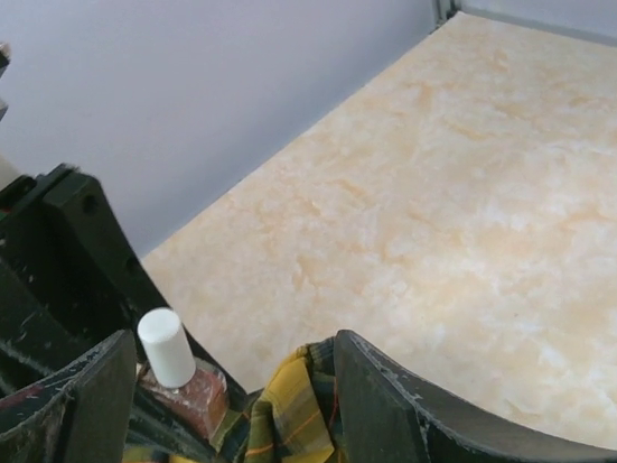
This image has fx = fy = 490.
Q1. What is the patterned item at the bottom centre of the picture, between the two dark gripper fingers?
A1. It is a piece of plaid cloth.

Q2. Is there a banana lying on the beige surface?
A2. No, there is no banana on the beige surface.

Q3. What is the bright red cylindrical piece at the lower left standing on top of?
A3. The cylindrical piece is white, not red; it's on a reddish-brown object.

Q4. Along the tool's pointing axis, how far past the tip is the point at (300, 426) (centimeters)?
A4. 7.4 cm

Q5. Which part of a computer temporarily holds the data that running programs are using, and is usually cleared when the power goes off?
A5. RAM (random-access memory)

